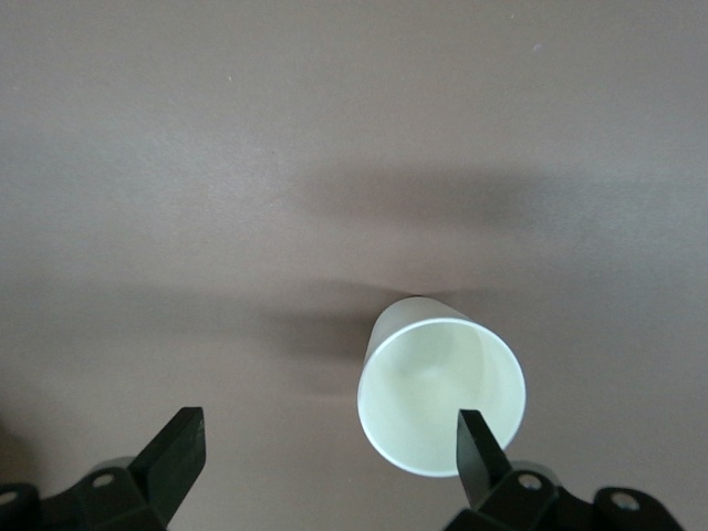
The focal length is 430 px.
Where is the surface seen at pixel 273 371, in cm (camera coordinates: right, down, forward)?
(-5.4, 6.6, 27.8)

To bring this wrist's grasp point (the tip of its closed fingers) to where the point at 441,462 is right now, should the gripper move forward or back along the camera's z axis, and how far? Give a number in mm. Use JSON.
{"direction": "forward", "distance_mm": 44}

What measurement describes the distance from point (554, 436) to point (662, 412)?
0.241 feet

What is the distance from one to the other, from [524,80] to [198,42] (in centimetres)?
18.9

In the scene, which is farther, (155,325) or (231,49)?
(155,325)

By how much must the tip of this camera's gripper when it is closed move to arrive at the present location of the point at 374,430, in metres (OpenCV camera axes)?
(0.018, 0.014, 0.040)

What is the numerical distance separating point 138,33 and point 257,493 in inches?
11.77

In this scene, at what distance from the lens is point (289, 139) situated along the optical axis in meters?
0.253

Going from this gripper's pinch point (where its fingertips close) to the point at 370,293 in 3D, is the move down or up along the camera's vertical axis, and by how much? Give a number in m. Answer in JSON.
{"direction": "up", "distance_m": 0.048}

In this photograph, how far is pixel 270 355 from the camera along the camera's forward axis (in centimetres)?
27.6

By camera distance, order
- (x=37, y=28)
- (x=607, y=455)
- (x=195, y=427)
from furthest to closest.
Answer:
(x=607, y=455)
(x=37, y=28)
(x=195, y=427)

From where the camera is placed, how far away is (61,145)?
0.825 ft

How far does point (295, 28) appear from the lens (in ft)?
0.794

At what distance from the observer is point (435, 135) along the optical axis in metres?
0.253

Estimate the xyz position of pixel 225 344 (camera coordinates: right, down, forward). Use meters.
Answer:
(-0.085, 0.048, 0.275)

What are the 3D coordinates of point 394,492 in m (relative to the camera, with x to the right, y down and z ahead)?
(0.026, 0.154, 0.296)

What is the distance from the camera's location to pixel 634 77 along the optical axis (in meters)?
0.249

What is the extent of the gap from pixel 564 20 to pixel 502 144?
0.249ft

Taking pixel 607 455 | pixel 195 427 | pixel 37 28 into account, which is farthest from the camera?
pixel 607 455

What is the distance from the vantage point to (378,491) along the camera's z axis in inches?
11.63

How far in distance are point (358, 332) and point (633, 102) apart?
0.705 ft

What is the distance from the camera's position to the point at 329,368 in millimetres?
279

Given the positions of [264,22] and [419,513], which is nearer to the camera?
[264,22]

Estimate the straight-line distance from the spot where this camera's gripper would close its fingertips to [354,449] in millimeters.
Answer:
138

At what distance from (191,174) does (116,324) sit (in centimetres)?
10.8

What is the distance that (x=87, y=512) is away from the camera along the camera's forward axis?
93mm
